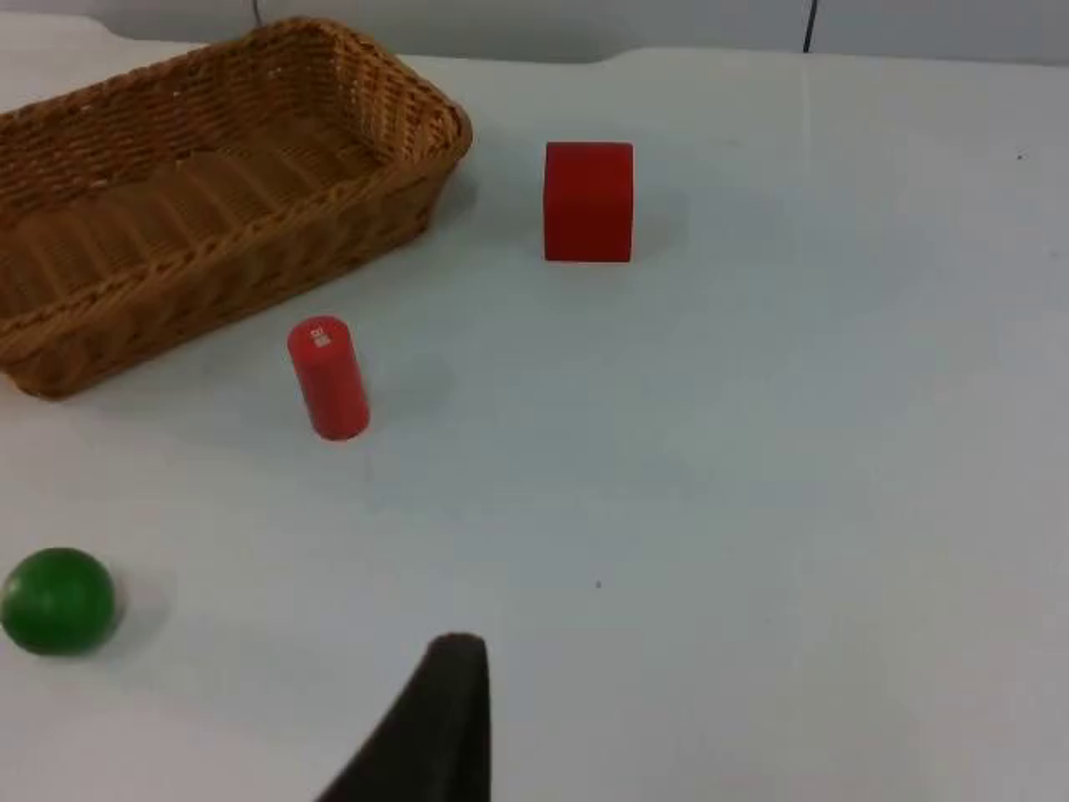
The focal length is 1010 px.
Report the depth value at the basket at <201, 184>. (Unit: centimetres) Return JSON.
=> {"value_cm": 63.9}
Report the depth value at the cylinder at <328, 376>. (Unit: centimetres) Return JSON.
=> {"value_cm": 47.0}
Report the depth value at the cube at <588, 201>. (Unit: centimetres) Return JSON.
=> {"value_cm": 55.3}
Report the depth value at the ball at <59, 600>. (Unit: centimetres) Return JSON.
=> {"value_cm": 40.9}
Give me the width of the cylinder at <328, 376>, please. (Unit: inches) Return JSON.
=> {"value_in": 1.1}
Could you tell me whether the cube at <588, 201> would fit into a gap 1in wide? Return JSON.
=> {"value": false}
